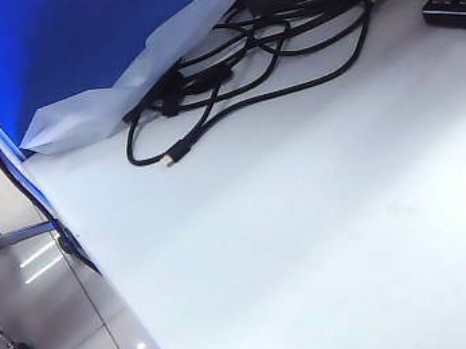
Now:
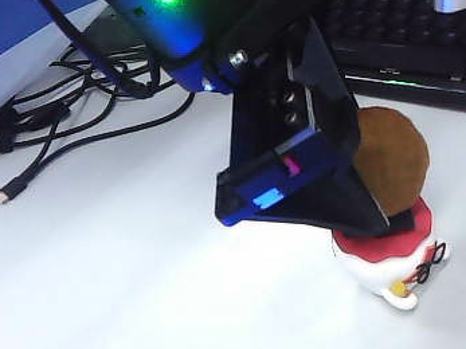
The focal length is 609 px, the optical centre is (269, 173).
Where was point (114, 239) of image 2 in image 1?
[273, 204]
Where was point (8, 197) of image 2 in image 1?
[173, 160]
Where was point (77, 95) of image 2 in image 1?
[239, 57]
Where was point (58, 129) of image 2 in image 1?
[220, 91]
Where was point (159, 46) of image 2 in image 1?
moved
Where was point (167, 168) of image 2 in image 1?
[329, 129]
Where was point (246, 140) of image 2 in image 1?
moved
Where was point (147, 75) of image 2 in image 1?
[310, 32]
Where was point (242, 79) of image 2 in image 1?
moved
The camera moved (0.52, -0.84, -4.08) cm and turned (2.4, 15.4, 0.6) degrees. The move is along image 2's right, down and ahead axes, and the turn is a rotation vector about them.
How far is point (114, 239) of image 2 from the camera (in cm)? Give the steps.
In image 1: (273, 204)
Lens distortion: small
Without the rotation = (273, 204) rotated by (-2.4, -15.4, -0.6) degrees = (106, 232)
Shift in x = 106 - 114 = -8 px, too small to triangulate
Depth by eye ≈ 41.5 cm
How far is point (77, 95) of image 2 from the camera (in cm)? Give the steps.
In image 1: (239, 57)
Lens distortion: small
Without the rotation = (239, 57) rotated by (-2.4, -15.4, -0.6) degrees = (68, 79)
Shift in y = 79 - 95 = -16 px
Pixels from centre = 79 - 173 = -94 px
Depth = (focal length × move down - pixels from centre × move ahead) / shift = (609 × (-0.84) - (-94) × (-4.08)) / (-16) = (-511.56 - 383.52) / (-16) = -895.08 / (-16) = 55.9 cm
